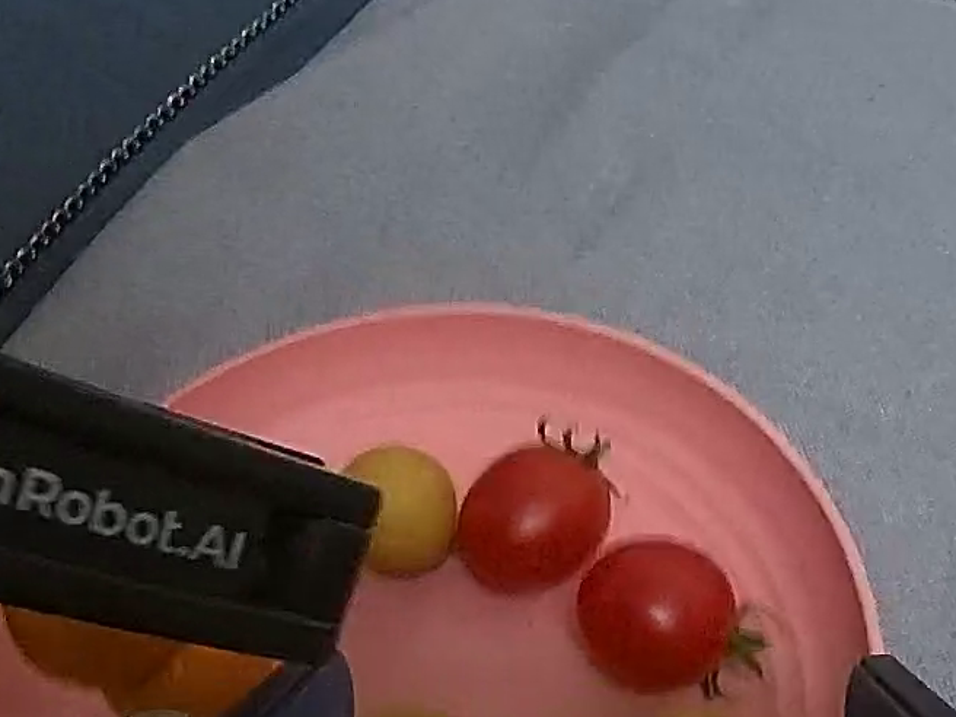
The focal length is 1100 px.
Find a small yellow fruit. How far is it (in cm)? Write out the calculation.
Position in the image: (411, 539)
Endpoints: (391, 445), (421, 573)
Span in the image = √((421 − 391)² + (573 − 445)²) = 131 px
Physical span ≈ 3.0 cm
Distance from the camera = focal length × physical span / span in the image = 1100 × 3.0 / 131 = 25.2 cm
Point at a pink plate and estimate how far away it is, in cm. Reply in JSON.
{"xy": [452, 381], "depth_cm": 27.3}
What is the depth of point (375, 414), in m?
0.27
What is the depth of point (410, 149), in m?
0.35
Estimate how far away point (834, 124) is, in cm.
34.6
